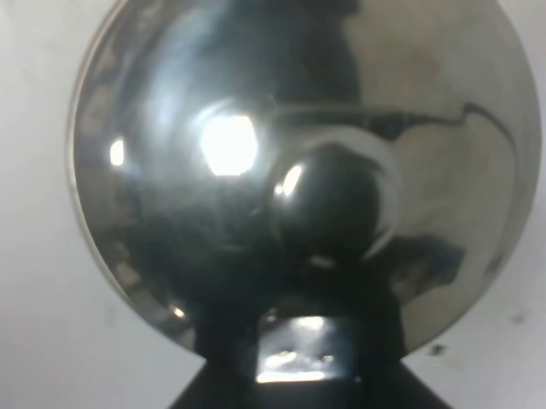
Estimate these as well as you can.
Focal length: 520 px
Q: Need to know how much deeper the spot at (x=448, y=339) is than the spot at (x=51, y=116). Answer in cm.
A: 9.2 centimeters
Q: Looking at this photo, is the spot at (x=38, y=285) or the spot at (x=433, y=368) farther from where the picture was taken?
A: the spot at (x=433, y=368)
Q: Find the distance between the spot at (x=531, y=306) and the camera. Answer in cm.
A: 34.3 centimeters
